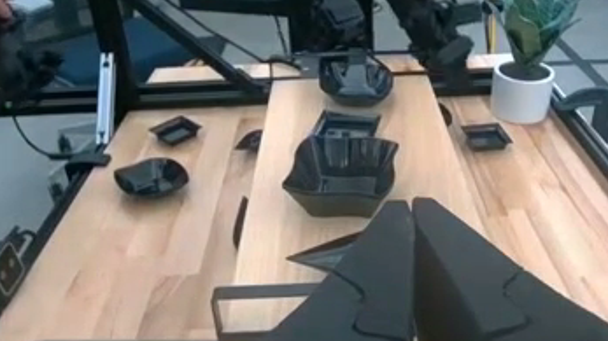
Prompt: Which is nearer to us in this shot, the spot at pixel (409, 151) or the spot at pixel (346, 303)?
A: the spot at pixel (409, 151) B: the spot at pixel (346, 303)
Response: B

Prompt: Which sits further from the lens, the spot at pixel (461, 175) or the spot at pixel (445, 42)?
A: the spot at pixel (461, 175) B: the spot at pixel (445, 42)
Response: B

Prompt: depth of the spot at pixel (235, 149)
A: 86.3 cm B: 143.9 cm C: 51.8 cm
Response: A

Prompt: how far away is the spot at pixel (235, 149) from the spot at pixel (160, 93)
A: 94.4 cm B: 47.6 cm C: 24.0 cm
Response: C

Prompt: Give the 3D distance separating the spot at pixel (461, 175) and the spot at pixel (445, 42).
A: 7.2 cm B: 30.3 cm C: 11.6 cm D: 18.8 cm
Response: B

